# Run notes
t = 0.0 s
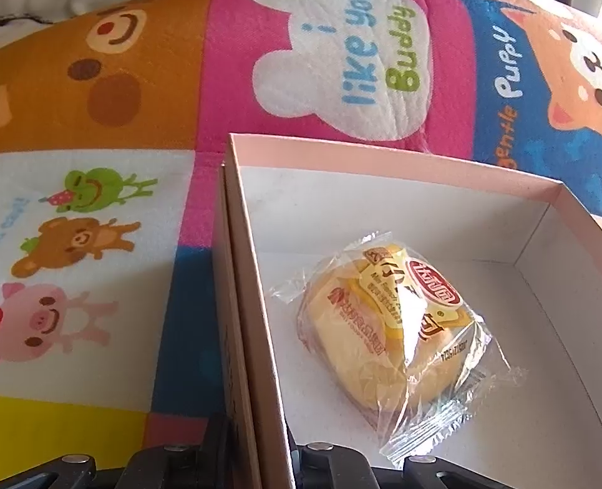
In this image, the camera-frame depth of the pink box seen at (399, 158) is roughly 8.5 in.
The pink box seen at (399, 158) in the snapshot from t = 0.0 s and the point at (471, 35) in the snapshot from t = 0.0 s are 7.6 in apart.
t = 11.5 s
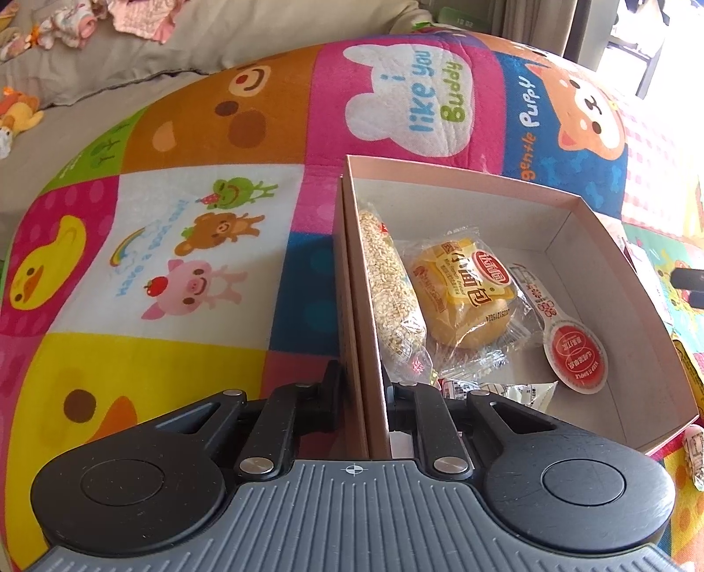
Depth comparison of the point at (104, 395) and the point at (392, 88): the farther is the point at (392, 88).
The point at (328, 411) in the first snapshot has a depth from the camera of 6.4 in.
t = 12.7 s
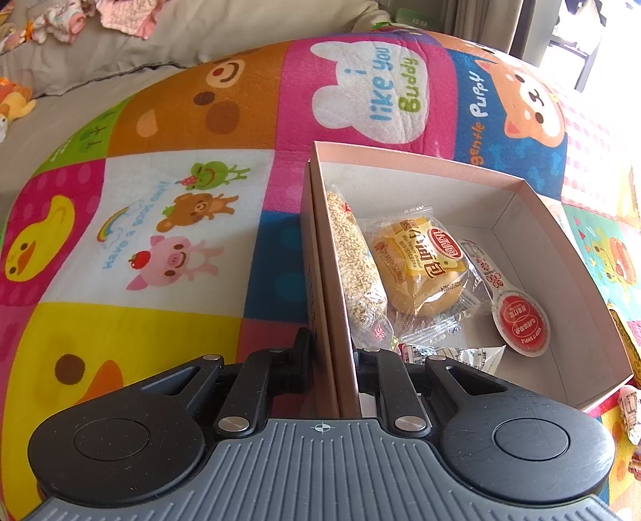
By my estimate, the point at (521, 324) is 7.1 in from the camera.
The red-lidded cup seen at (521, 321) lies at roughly 7.1 in from the camera.
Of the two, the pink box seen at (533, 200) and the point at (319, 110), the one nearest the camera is the pink box seen at (533, 200).
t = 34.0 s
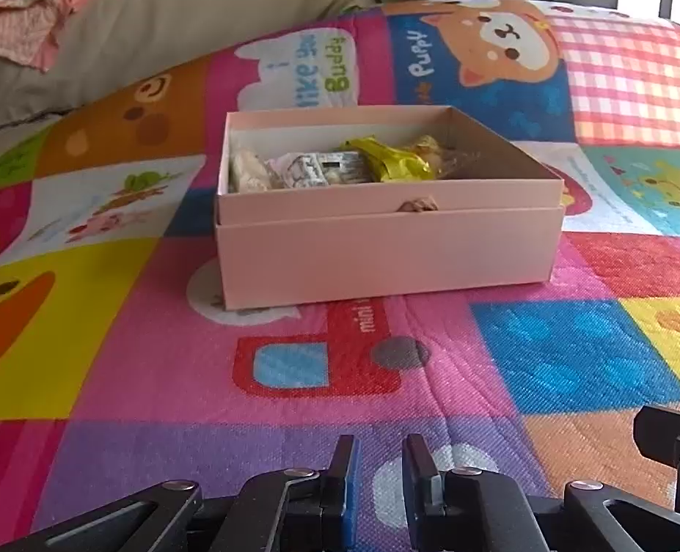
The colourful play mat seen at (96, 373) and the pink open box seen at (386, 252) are 6.5 in apart.
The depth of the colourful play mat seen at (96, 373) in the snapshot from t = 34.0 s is 9.6 in.
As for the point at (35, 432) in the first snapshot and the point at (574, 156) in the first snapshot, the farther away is the point at (574, 156) in the first snapshot.
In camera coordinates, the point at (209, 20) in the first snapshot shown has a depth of 11.8 in.
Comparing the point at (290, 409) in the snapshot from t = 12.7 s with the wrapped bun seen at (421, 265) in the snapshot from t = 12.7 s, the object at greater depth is the wrapped bun seen at (421, 265) in the snapshot from t = 12.7 s.
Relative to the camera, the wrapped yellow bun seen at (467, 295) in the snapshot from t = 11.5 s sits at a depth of 6.7 in.
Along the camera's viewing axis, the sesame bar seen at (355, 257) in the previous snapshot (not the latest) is 6.5 in out.
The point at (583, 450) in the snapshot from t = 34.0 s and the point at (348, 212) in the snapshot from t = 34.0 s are 6.5 in apart.
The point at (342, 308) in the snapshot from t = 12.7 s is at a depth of 4.1 in.
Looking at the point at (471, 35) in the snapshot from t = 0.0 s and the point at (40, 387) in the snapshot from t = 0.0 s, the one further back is the point at (471, 35) in the snapshot from t = 0.0 s.
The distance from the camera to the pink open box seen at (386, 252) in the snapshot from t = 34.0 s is 11.8 in.
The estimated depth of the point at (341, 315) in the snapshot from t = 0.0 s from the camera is 7.0 in.
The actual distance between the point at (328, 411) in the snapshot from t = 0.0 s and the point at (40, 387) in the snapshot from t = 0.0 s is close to 4.5 in.
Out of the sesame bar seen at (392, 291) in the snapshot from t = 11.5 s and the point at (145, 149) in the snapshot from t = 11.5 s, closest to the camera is the sesame bar seen at (392, 291) in the snapshot from t = 11.5 s.
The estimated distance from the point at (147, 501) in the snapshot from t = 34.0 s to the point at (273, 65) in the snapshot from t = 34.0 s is 21.5 in.
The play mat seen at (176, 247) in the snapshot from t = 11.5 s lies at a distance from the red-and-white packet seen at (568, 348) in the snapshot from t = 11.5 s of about 11.4 in.
